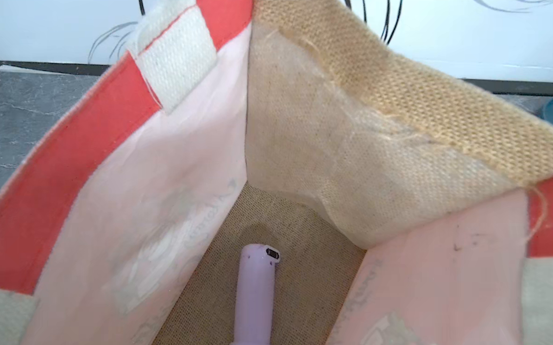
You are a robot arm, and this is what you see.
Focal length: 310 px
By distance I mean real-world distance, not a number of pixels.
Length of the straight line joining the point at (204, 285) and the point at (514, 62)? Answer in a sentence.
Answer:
The distance is about 50.8 centimeters.
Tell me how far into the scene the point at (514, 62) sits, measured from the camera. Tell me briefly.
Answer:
46.6 centimeters, roughly.
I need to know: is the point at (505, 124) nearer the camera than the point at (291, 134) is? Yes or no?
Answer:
Yes
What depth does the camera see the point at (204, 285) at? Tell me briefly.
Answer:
Close to 30.3 centimeters.
